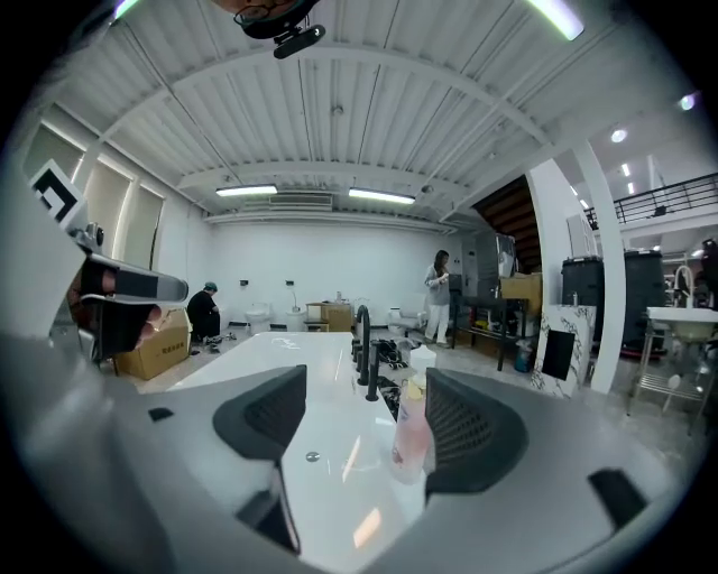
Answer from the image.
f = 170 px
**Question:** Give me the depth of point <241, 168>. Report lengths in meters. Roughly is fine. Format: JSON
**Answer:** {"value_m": 2.14}

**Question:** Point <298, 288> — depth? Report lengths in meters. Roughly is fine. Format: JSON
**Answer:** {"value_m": 3.92}

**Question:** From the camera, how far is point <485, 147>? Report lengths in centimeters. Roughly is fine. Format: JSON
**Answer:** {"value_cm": 168}

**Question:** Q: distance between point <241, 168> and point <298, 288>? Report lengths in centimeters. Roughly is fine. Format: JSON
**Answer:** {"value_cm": 275}

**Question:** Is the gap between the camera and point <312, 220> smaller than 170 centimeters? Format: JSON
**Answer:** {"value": false}

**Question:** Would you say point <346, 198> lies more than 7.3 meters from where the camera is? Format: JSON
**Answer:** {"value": false}

